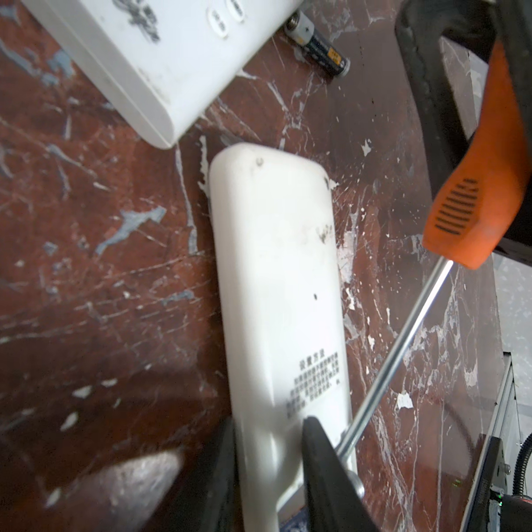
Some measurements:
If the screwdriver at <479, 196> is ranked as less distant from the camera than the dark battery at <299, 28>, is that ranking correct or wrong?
Correct

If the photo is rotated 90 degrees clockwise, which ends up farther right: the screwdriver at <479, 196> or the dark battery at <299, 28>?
The dark battery

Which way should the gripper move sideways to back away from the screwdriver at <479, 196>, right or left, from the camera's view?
Left

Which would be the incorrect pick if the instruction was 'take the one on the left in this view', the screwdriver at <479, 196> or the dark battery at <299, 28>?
The screwdriver

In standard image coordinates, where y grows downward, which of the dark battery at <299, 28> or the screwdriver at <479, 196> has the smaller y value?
The dark battery

